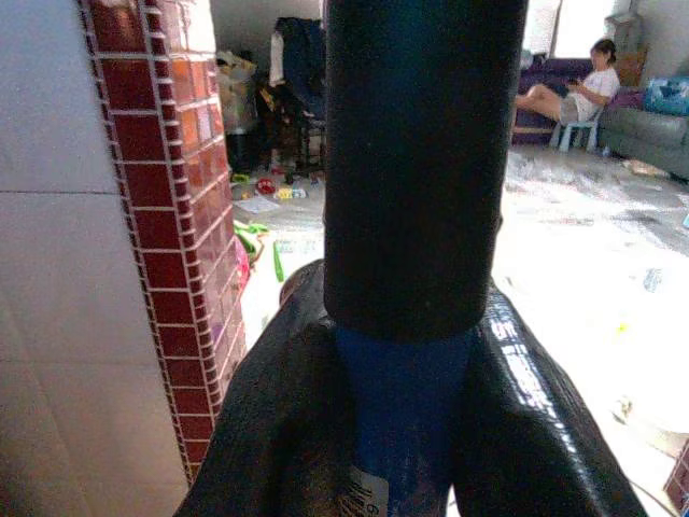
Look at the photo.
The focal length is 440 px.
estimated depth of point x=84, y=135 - 45.4 centimetres
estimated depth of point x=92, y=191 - 48.5 centimetres
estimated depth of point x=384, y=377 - 6.0 centimetres
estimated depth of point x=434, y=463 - 6.7 centimetres
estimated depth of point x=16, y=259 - 52.8 centimetres
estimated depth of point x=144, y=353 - 58.2 centimetres
